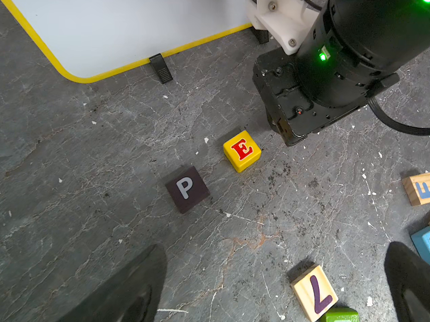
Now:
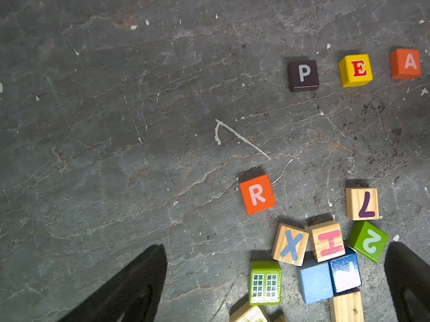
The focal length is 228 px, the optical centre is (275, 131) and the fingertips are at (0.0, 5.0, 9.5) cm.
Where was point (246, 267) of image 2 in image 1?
out of view
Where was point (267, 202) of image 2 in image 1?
out of view
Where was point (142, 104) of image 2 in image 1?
out of view
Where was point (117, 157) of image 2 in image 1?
out of view
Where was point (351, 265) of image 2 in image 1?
out of view
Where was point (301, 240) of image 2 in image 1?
out of view
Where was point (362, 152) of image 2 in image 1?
[289, 229]
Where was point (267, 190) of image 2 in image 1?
out of view
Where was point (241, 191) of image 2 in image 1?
out of view
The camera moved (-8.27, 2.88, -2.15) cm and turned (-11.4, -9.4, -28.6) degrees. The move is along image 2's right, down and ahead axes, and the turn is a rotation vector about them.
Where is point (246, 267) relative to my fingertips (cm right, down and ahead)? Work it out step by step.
Same point in image 1: out of view, so can't triangulate
Depth by eye ≈ 22.3 cm
Right of the camera ≈ -2.9 cm
Down from the camera ≈ 12.6 cm
Offset = (right, down, depth) - fingertips = (-2.9, 12.6, 22.3) - (0.0, 5.0, 9.5) = (-2.9, 7.6, 12.8) cm
Between the fingers? no
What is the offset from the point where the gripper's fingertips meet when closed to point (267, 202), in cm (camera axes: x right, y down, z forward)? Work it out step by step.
Same point in image 1: out of view, so can't triangulate
Depth by eye ≈ 22.1 cm
Right of the camera ≈ -0.8 cm
Down from the camera ≈ 6.5 cm
Offset = (right, down, depth) - fingertips = (-0.8, 6.5, 22.1) - (0.0, 5.0, 9.5) = (-0.8, 1.5, 12.6) cm
Between the fingers? no
